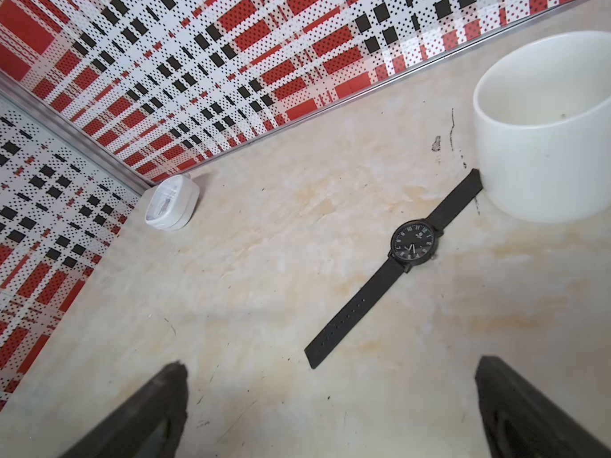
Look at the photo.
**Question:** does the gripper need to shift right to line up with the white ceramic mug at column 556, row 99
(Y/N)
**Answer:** Y

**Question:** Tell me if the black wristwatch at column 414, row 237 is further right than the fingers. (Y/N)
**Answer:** Y

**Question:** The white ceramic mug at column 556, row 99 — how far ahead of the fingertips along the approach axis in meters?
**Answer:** 0.155 m

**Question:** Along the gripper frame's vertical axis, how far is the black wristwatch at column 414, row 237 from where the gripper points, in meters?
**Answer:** 0.048 m down

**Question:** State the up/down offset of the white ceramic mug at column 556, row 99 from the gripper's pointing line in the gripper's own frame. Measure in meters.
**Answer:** 0.061 m up

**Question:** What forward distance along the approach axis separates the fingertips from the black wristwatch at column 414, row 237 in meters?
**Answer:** 0.163 m

